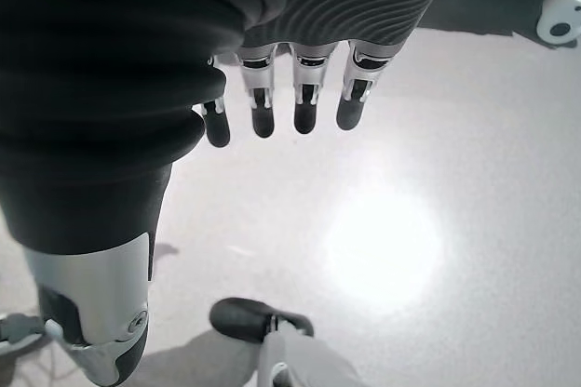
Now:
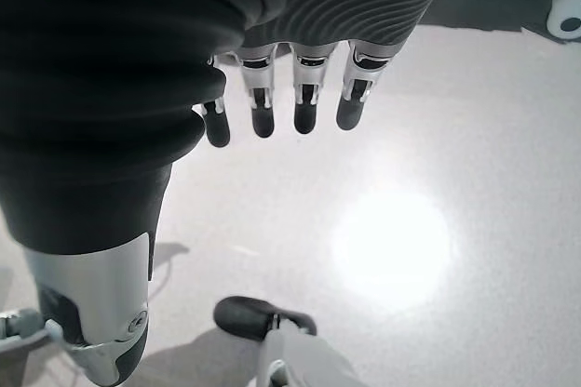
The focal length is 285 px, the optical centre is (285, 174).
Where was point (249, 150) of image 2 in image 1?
[248, 150]
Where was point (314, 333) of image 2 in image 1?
[311, 334]
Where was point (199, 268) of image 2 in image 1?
[195, 269]
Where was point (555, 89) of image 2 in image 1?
[545, 94]
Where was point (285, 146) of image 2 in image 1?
[283, 146]
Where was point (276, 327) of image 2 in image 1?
[274, 329]
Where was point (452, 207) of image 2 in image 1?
[446, 208]
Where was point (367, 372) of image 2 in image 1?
[363, 373]
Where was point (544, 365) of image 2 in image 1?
[536, 363]
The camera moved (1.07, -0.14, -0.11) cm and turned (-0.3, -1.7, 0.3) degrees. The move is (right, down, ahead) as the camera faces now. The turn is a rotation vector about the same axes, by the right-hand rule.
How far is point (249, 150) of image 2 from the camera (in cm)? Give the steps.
Match in image 1: (248, 150)
Lens distortion: small
Corrected for the turn = (248, 150) rotated by (0.3, 1.7, -0.3) degrees = (256, 149)
Disparity in x = 256 - 249 = 7 px, too small to triangulate
Depth ≈ 56.8 cm
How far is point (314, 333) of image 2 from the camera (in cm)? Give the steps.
Match in image 1: (311, 334)
Lens distortion: small
Corrected for the turn = (311, 334) rotated by (0.3, 1.7, -0.3) degrees = (320, 332)
Disparity in x = 320 - 314 = 6 px, too small to triangulate
Depth ≈ 47.9 cm
